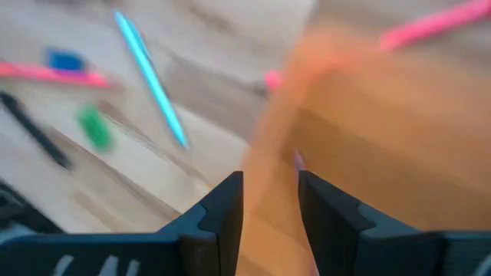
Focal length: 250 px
If a strip of tape covers one side edge of the picture far enough to hide the blue pen at (x=126, y=27) but not the pink pencil at (x=14, y=71), which edge is it on: left or right?
=> right
Suppose I flip the picture like a mirror. Where does the pink pencil at (x=14, y=71) land relative to the blue pen at (x=126, y=27): right or left?
=> right
When laying out callouts, which side of the thin pink stick at (x=464, y=14), left or right, is farther from the gripper?
=> right
In 'the pink pencil at (x=14, y=71) is ___ the camera than the thin pink stick at (x=464, y=14)', which phrase, closer to or farther from, would make the sentence wrong?
=> closer to
Suppose the thin pink stick at (x=464, y=14) and the blue pen at (x=126, y=27) traded spots. Would the thin pink stick at (x=464, y=14) then be farther from the camera than the blue pen at (x=126, y=27)?
=> yes
